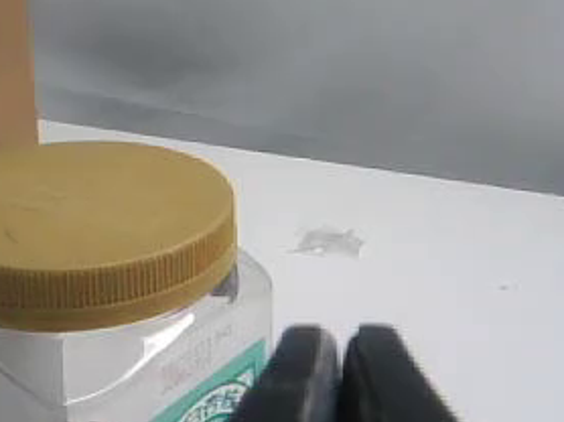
Say how far point (307, 92) is from the jar near (61, 356). Answer: 623 mm
In the actual world, point (23, 323) is how far from point (514, 74)? Answer: 607 mm
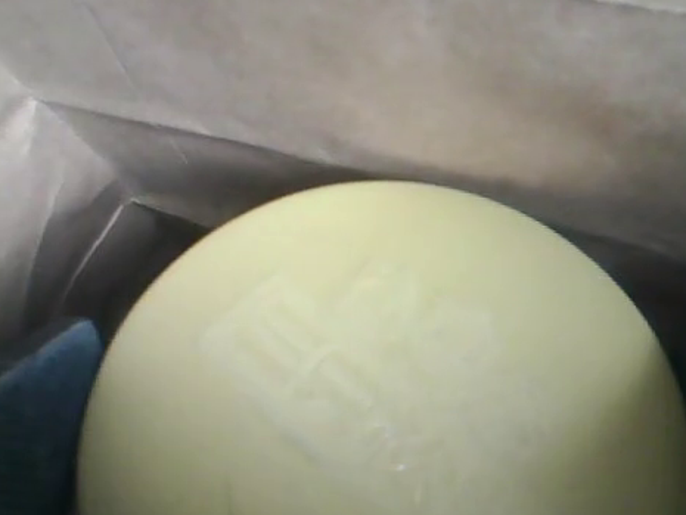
Say how far point (176, 455) is from point (660, 503). Answer: 52 mm
In the actual world, point (319, 409) is how far from point (179, 492)? Answer: 17 mm
